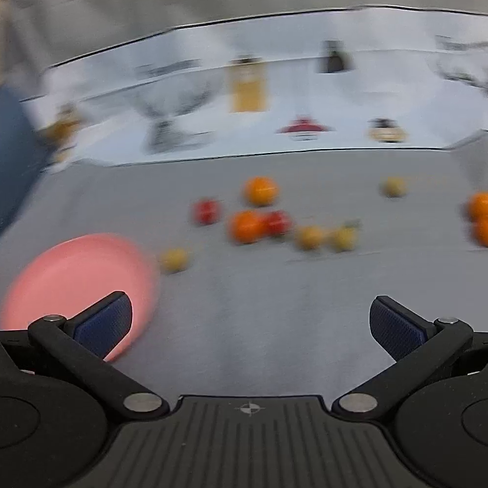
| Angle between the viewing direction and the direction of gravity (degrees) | 42 |
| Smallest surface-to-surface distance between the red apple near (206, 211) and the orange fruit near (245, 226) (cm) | 1.9 |
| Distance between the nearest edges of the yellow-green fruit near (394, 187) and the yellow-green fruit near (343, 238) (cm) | 7.9 |
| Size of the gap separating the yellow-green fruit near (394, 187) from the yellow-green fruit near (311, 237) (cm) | 11.9 |
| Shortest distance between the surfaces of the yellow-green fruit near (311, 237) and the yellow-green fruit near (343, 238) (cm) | 0.9 |
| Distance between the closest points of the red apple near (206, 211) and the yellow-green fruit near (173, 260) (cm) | 5.1 |
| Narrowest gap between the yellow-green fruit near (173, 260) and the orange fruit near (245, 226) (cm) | 5.7 |
